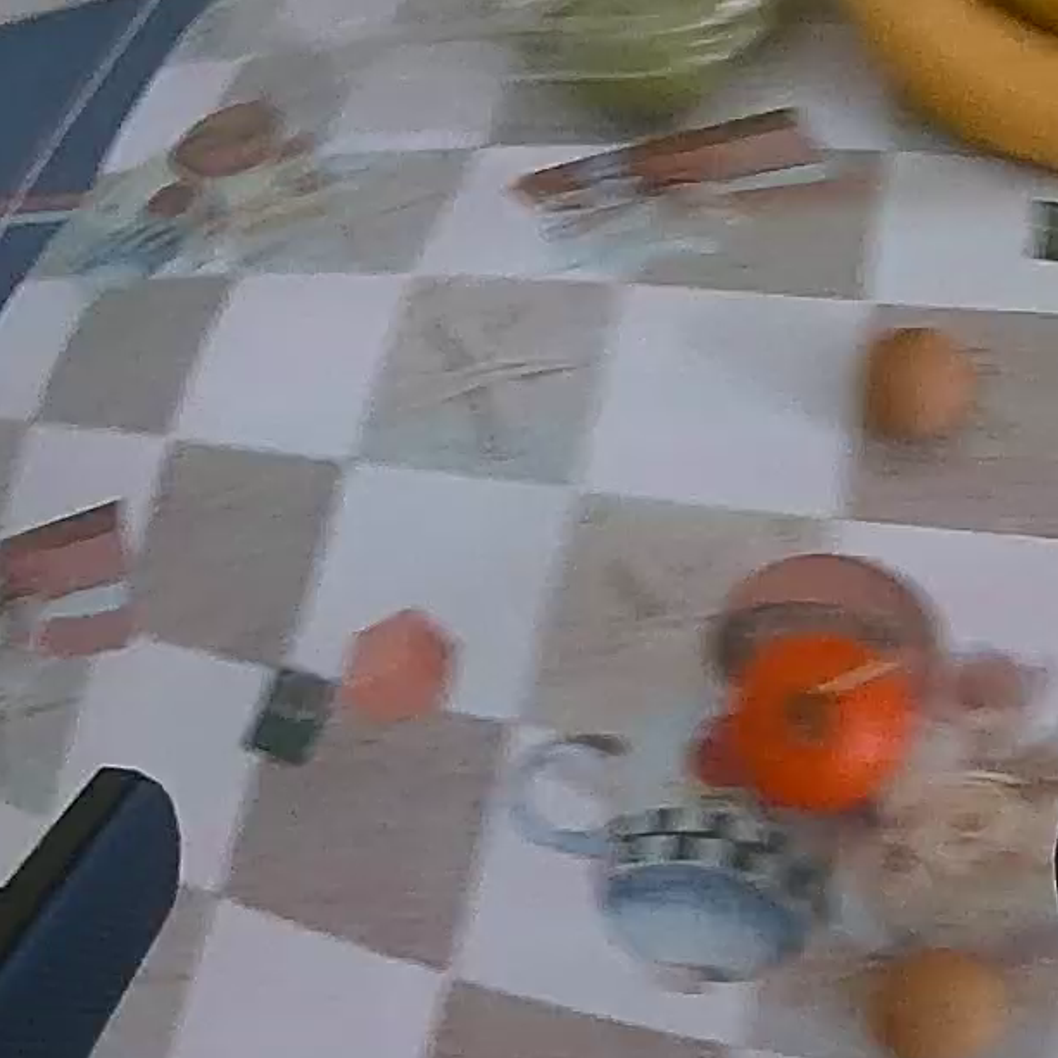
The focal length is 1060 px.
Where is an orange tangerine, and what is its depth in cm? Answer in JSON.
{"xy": [815, 718], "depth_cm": 19.8}
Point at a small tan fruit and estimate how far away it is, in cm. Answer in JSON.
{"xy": [936, 1010], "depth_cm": 17.6}
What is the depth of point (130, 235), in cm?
37.0
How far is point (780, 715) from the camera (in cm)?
20.1
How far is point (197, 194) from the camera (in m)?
0.373
